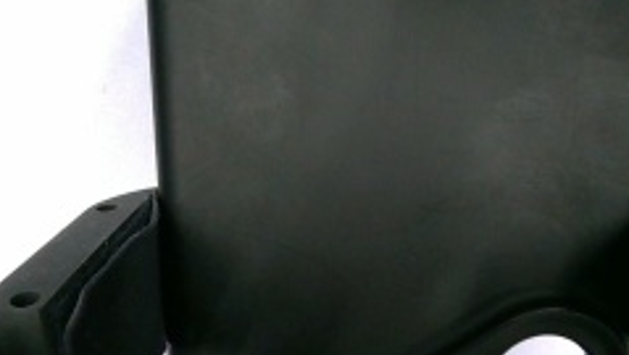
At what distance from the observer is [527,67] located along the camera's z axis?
0.255 ft

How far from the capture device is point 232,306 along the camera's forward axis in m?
0.083

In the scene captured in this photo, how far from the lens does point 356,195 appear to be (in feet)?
0.264

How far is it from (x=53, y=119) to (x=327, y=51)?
0.421ft

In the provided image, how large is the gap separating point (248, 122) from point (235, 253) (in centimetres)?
1.9

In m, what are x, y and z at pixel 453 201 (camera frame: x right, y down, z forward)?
(0.020, 0.003, 0.080)

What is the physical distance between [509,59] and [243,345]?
0.182ft

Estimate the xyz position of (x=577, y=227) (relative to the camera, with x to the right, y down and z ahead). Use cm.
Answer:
(3.8, 0.7, 7.9)

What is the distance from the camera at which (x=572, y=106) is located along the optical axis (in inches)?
3.07

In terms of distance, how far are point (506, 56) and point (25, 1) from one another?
152 mm

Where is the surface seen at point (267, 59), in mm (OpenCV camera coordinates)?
(-6, -16, 79)

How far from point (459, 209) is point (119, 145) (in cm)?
12.9

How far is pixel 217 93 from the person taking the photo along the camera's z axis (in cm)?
8.0

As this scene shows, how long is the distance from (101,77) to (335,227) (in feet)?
0.406

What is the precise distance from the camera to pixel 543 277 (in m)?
0.080

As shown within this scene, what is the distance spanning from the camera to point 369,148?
80 millimetres

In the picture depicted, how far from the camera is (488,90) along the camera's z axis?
78 mm

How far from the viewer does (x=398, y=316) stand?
0.082 m
